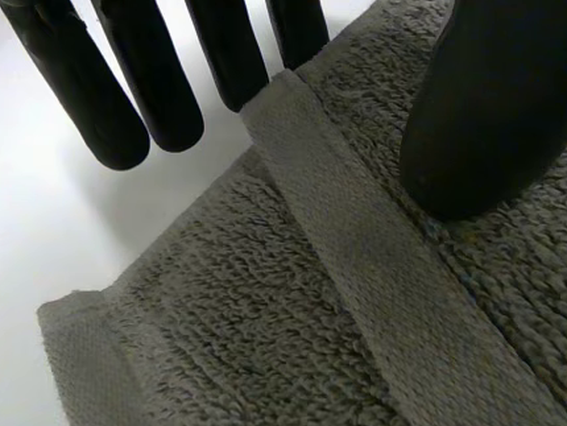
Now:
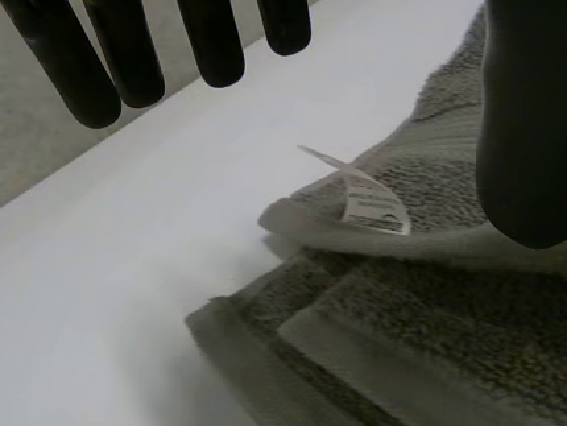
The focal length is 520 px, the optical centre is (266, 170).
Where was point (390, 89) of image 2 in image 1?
out of view
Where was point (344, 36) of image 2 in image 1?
out of view
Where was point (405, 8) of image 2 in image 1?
out of view
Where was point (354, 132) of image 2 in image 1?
out of view
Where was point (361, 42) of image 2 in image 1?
out of view
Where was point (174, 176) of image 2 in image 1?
out of view
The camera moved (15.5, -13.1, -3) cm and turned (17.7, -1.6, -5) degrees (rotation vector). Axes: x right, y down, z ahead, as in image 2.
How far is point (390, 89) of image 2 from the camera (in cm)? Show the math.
Same point in image 1: out of view, so can't triangulate
Depth ≈ 37.9 cm
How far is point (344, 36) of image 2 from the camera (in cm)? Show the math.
Same point in image 1: out of view, so can't triangulate
Depth ≈ 55.0 cm
